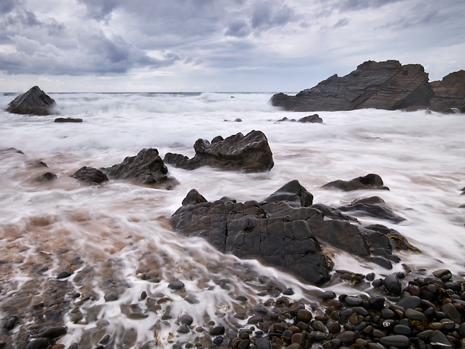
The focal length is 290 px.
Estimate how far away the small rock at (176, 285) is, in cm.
312.3
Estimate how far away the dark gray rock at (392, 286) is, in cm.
277.7
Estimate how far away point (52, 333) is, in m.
2.41
